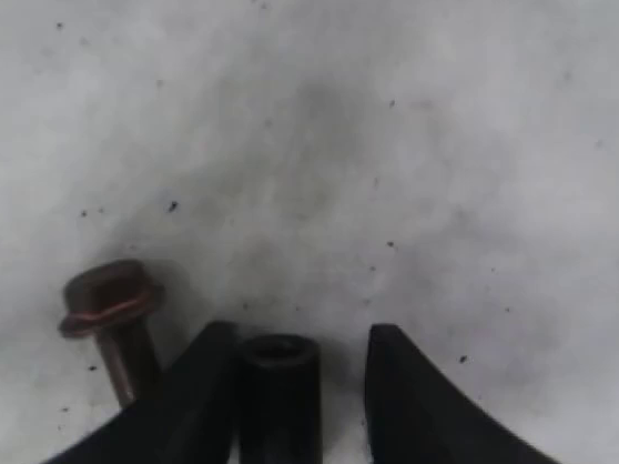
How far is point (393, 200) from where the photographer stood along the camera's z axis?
0.402 ft

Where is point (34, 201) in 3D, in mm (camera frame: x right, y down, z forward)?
(-56, -6, 112)

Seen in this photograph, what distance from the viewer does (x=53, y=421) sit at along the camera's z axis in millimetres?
119

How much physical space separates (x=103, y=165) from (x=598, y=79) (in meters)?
0.11

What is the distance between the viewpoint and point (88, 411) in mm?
120

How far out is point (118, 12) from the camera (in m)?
0.11

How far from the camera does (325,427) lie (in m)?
0.13

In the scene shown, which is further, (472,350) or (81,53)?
(472,350)

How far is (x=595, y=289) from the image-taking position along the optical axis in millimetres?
133

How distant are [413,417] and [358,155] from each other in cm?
5.7

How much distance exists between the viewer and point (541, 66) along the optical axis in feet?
0.40

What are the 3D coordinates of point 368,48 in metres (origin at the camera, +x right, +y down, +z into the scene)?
(0.013, -0.039, 0.117)

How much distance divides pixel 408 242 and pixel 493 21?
52 mm

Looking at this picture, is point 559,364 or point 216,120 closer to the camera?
point 216,120

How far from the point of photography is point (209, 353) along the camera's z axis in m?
0.10

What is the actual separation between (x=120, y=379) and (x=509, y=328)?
88mm
